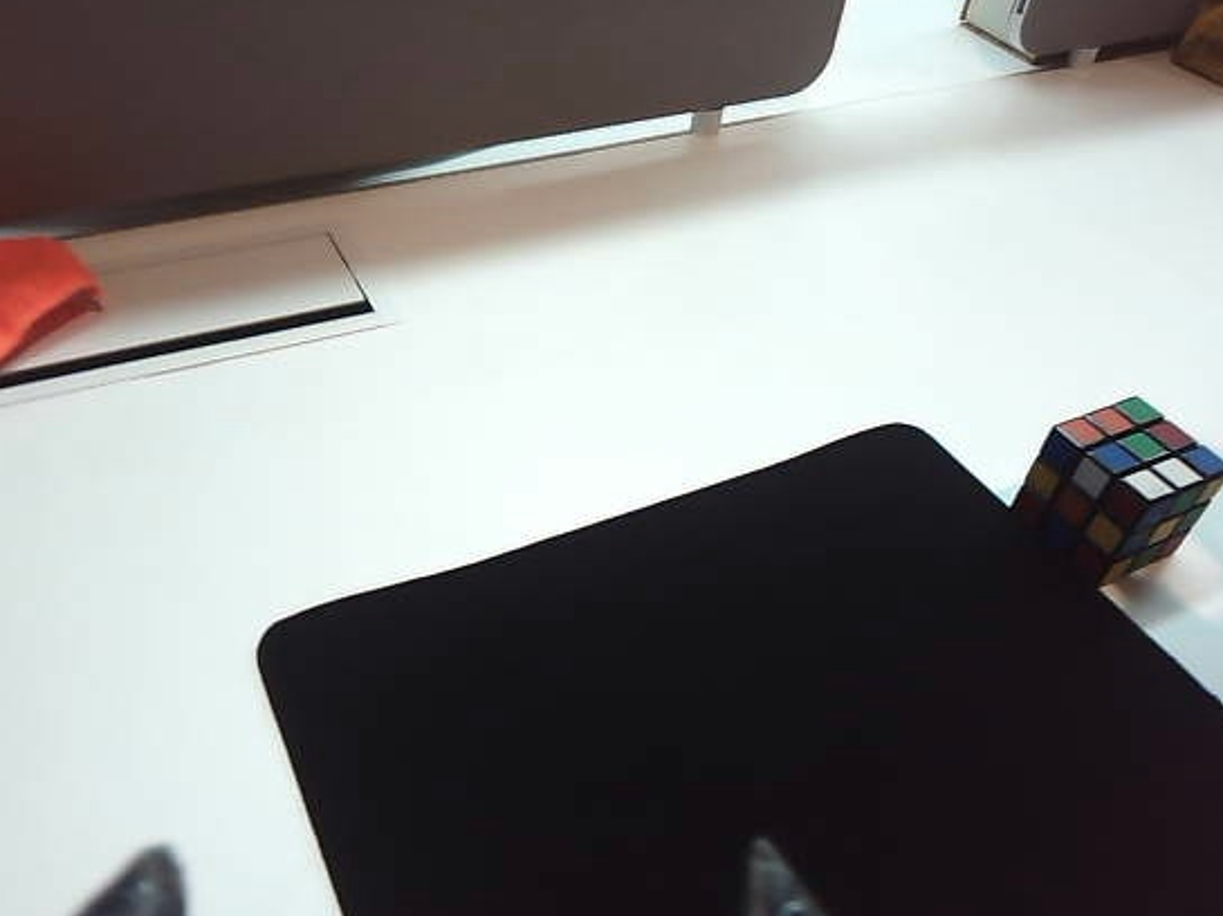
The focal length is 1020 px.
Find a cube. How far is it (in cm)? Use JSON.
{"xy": [1118, 486], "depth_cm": 45.3}
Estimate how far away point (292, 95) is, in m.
0.63
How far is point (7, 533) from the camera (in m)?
0.47
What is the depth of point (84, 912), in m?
0.35
